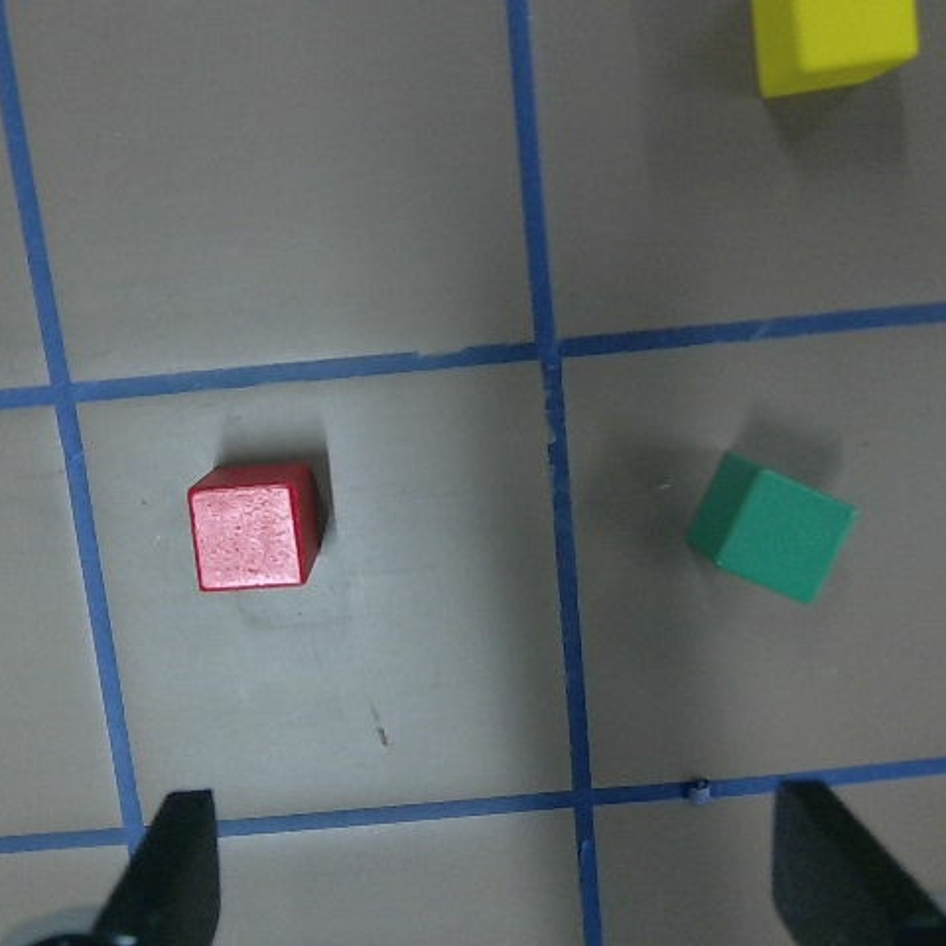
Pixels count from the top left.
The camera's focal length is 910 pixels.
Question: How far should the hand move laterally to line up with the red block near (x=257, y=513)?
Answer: left: 8.6 cm

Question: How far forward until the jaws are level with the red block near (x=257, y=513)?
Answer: roughly 24.9 cm

